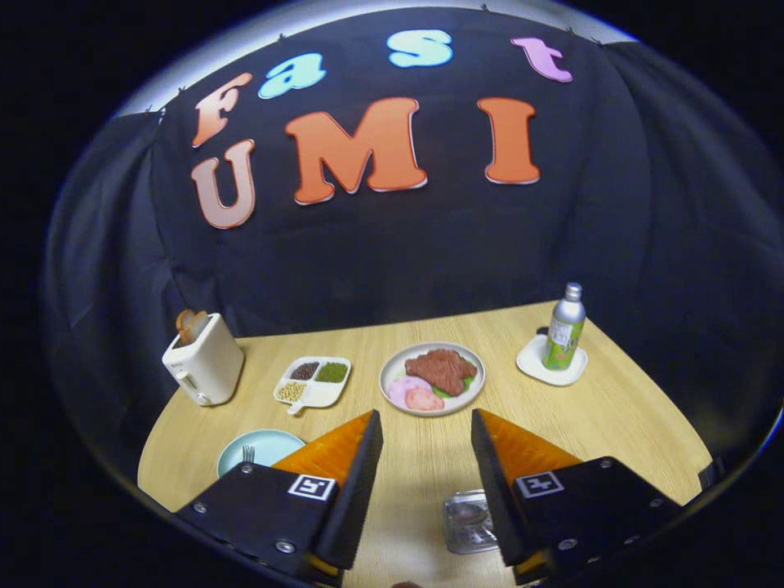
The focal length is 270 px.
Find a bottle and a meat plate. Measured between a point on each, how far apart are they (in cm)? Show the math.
Bottle: at (570, 313), depth ≈ 40.2 cm
Meat plate: at (417, 397), depth ≈ 46.9 cm
Difference in the image plane ≈ 31.3 cm
Depth difference = 46.9 - 40.2 = 6.7 cm
Straight-line distance = √(difference in the image plane² + depth difference²) = √(31.3² + 6.7²) = 32.0 cm
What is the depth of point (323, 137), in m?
0.53
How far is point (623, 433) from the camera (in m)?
0.32
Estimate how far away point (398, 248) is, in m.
0.72
